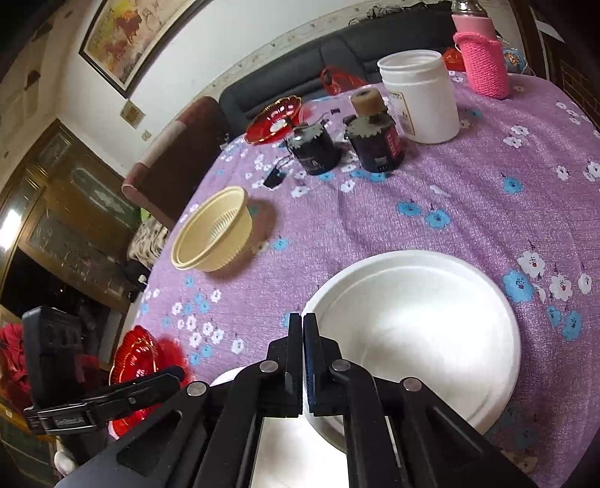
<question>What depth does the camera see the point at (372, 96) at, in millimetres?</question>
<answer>Close to 179 millimetres.</answer>
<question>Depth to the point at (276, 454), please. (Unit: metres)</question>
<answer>Looks like 0.143 metres.</answer>
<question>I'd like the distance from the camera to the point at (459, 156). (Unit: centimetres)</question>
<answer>It's about 18.9 centimetres away.</answer>
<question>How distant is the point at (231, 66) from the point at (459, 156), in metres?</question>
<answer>roughly 1.712 metres</answer>
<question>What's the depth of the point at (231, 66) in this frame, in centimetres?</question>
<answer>The point at (231, 66) sits about 116.2 centimetres away.</answer>
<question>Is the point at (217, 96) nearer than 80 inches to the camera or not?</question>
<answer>yes</answer>
